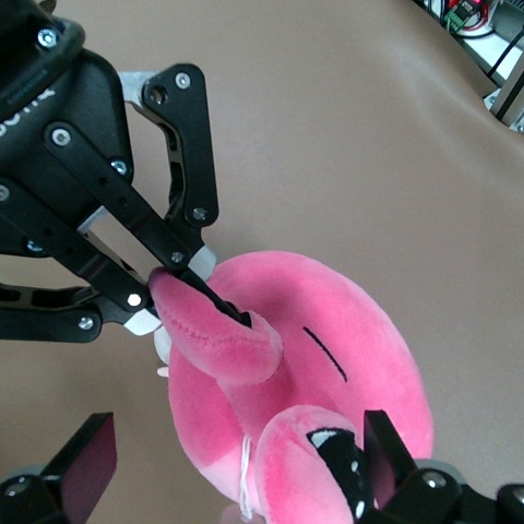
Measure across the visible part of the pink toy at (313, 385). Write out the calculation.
Actual span ≈ 12.8 cm
Edge pixels: (172, 411), (415, 367)
Apparent span = √((415 - 172)² + (411 - 367)²) = 247 px
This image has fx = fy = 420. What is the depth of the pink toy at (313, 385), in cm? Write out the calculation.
Depth = focal length × actual span / apparent span = 420 × 12.8 / 247 = 21.8 cm
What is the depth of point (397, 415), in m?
0.199
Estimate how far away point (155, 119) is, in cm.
16.2
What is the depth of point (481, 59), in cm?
64.2
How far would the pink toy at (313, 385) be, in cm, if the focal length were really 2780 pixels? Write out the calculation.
Depth = focal length × actual span / apparent span = 2780 × 12.8 / 247 = 144.1 cm
